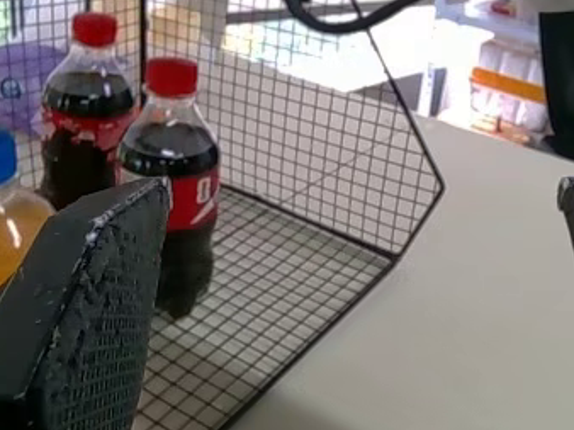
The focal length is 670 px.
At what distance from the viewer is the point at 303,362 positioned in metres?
0.394

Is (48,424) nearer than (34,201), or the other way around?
(48,424)

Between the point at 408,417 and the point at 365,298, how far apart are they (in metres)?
0.104

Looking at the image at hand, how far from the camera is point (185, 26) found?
0.796 meters

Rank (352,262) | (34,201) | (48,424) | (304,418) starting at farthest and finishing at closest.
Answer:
1. (352,262)
2. (304,418)
3. (34,201)
4. (48,424)

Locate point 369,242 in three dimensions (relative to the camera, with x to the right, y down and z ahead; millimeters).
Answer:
(62, 20, 506)

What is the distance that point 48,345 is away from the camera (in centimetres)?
6.2

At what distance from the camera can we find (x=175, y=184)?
361 mm

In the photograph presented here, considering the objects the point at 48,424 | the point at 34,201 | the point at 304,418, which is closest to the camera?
the point at 48,424

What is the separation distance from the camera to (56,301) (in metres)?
0.066

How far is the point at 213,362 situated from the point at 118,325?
0.313m

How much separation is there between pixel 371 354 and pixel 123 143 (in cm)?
18.9

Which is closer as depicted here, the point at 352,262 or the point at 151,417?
the point at 151,417

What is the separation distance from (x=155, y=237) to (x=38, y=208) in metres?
0.197

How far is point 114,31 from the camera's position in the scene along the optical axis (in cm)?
41.6

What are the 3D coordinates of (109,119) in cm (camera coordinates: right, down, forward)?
(-11.1, -6.0, 41.9)

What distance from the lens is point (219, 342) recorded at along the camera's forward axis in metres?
0.400

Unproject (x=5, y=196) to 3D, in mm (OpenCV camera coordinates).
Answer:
(-109, -7, 262)

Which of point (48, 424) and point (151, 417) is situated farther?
point (151, 417)

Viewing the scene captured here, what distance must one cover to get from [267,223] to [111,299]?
1.456 feet

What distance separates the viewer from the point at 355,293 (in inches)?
17.97

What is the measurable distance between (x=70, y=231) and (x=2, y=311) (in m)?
0.012

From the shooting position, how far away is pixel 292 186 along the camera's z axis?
1.894 feet
